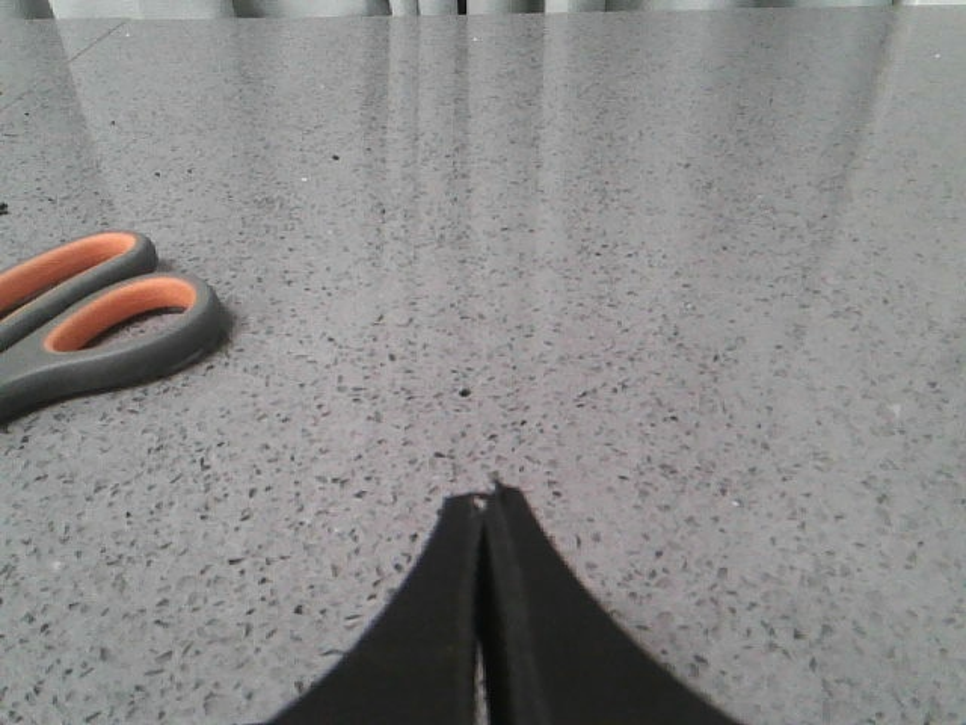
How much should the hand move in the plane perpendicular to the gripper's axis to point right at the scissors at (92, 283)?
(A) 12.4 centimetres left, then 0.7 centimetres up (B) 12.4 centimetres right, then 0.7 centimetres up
A
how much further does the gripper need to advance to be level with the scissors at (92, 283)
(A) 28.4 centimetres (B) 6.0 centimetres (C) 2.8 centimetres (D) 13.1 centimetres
D
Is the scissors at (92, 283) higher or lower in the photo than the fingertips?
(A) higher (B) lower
A
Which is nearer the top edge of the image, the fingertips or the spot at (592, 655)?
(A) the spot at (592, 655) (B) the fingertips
B
